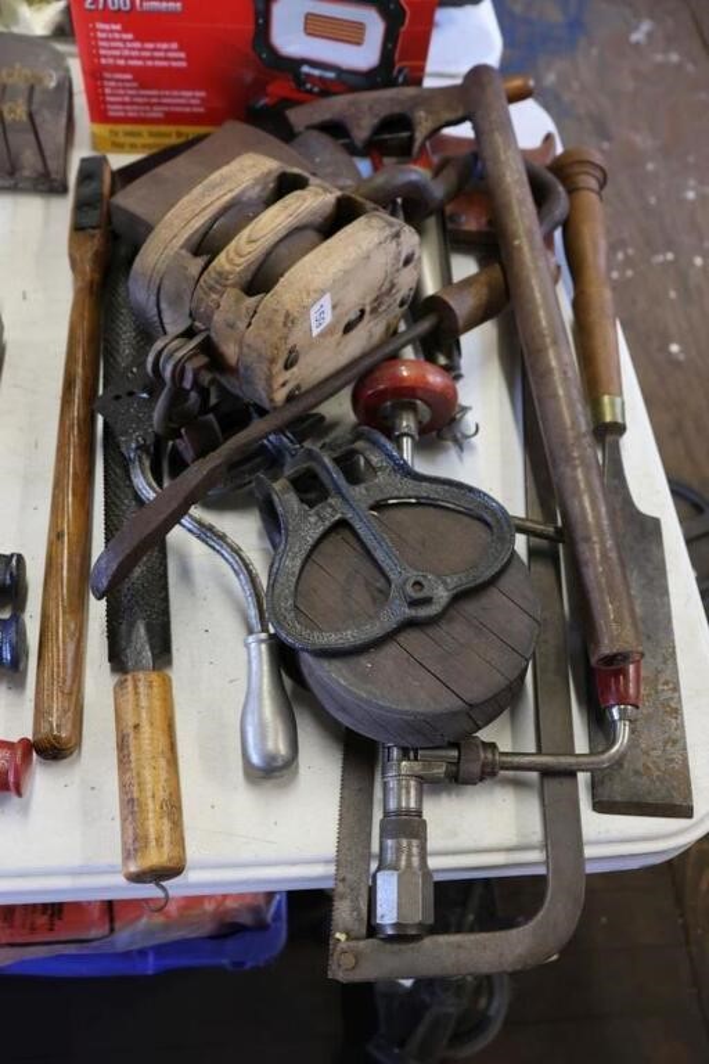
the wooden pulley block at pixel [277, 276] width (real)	17.6 cm
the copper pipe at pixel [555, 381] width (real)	3.1 cm
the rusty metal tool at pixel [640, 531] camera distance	94.0 cm
